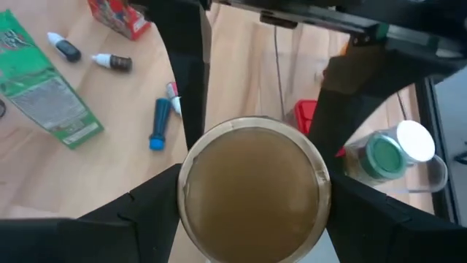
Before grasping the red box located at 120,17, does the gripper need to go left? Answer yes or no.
yes
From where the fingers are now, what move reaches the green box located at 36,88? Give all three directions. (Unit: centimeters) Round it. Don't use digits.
sixteen centimetres to the left, two centimetres up, eight centimetres forward
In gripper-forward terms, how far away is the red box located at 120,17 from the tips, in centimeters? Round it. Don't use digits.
twenty-five centimetres
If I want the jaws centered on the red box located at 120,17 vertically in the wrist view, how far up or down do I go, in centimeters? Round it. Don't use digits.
nine centimetres up
